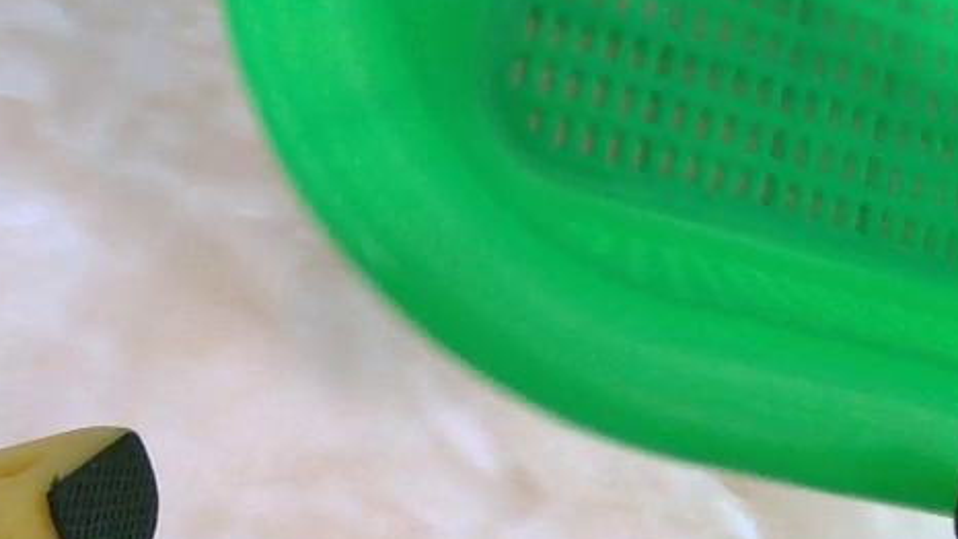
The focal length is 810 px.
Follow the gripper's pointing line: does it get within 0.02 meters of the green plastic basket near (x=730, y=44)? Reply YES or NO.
NO.
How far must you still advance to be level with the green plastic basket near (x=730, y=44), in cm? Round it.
13
